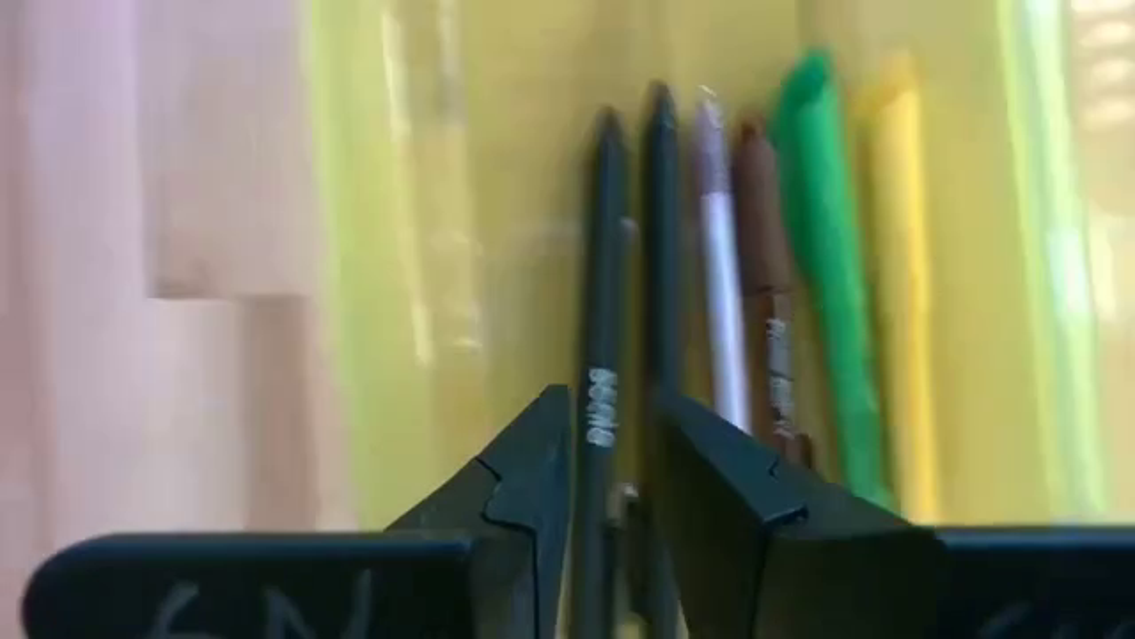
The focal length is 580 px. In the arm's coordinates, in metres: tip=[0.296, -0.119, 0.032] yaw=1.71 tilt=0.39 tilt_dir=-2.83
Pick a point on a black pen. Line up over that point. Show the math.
Black pen: pixel (596, 391)
Spot straight below the gripper: (617, 397)
Gap right in the picture ≈ -0.005 m
Gap up in the picture ≈ 0.002 m
Picture right, in the arm's axes = (cos(yaw), sin(yaw)) = (cos(1.71), sin(1.71)) = (-0.139, 0.990)
Picture up, in the arm's axes = (-sin(yaw), cos(yaw)) = (-0.990, -0.139)
Move = gap right × picture right + gap up × picture up = -0.005 × (-0.139, 0.990) + 0.002 × (-0.990, -0.139) = (-0.001, -0.005) m
Goal = tip + move = (0.296, -0.119) + (-0.001, -0.005) = (0.295, -0.124) m
Distance to move = √((-0.001)² + (-0.005)²) = 0.005 m
Lined up to begin with (within 0.02 m)? 0.005 < 0.02, so yes
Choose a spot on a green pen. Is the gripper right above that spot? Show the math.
Green pen: pixel (821, 215)
Spot straight below the gripper: (617, 397)
Gap right in the picture ≈ 0.049 m
Gap up in the picture ≈ 0.044 m
Picture right, in the arm's axes = (cos(yaw), sin(yaw)) = (cos(1.71), sin(1.71)) = (-0.139, 0.990)
Picture up, in the arm's axes = (-sin(yaw), cos(yaw)) = (-0.990, -0.139)
Move = gap right × picture right + gap up × picture up = 0.049 × (-0.139, 0.990) + 0.044 × (-0.990, -0.139) = (-0.050, 0.042) m
Goal = tip + move = (0.296, -0.119) + (-0.050, 0.042) = (0.246, -0.077) m
Distance to move = √((-0.050)² + 0.042²) = 0.065 m
Lined up (within 0.02 m)? 0.065 ≥ 0.02, so no
